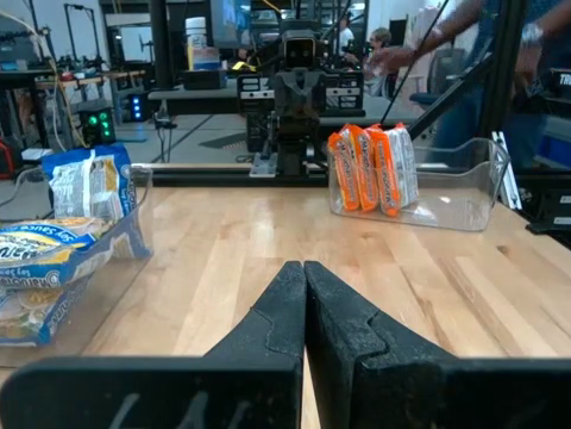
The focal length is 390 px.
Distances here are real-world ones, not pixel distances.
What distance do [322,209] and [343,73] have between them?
21.4 cm

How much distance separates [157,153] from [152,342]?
4202 millimetres

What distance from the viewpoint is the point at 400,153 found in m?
0.600

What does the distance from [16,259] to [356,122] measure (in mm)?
934

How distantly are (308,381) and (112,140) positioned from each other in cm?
509.2

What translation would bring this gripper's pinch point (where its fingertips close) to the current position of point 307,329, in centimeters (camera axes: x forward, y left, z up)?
(-2.2, 0.0, -0.6)

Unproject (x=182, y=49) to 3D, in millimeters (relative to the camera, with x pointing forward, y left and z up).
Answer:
(1285, 347, 555)

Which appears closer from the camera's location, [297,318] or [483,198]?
[297,318]

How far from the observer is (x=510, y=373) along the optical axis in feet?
0.116

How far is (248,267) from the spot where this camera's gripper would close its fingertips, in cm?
36.2

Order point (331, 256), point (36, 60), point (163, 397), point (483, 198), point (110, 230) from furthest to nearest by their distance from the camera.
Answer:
point (36, 60) → point (483, 198) → point (331, 256) → point (110, 230) → point (163, 397)

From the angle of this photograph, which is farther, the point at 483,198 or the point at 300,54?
the point at 483,198

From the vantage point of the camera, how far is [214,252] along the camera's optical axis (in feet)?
1.645

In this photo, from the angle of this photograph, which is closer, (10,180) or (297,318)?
(297,318)

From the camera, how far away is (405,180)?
2.009ft

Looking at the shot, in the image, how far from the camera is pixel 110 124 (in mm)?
4741

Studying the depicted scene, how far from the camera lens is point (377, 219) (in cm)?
60.2

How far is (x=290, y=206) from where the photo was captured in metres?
0.656

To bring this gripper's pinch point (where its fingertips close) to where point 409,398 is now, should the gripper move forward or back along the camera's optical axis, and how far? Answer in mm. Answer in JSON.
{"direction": "back", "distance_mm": 66}

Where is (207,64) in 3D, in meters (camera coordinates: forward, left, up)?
(1.309, 0.267, 0.510)

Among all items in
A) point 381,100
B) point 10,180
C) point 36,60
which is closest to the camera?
point 381,100

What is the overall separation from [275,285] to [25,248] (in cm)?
32.1

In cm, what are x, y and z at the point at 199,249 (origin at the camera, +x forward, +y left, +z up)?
(50.9, 11.5, -4.7)

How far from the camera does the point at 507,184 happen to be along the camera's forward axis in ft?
2.254

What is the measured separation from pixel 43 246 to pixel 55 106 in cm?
433.9

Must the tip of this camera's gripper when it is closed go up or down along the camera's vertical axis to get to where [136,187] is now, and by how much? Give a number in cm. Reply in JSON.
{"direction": "up", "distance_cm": 5.6}

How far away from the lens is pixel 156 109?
3.785 feet
